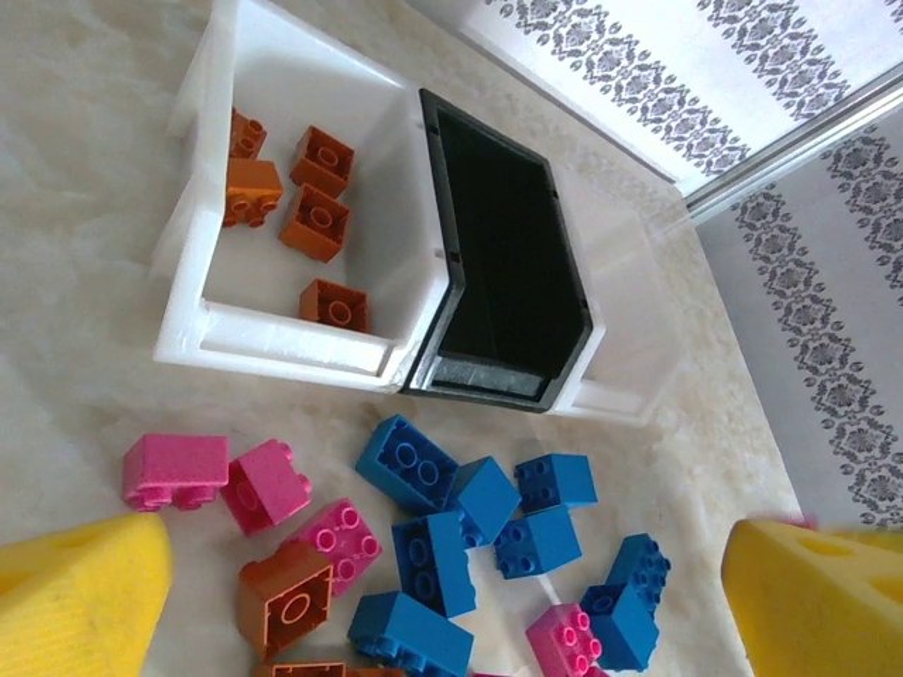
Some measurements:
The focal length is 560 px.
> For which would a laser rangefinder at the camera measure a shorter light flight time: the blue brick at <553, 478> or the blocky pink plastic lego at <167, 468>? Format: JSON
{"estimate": "the blocky pink plastic lego"}
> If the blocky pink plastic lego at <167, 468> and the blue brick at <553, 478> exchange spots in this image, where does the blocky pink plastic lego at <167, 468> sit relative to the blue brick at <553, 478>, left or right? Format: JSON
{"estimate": "right"}
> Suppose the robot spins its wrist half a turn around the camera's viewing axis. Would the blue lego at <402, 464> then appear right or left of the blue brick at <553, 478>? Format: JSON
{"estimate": "right"}
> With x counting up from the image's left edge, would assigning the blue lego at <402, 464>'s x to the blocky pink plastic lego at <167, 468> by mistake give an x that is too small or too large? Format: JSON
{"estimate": "too large"}
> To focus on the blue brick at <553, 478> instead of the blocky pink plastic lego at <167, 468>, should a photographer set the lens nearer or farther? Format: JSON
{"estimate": "farther"}
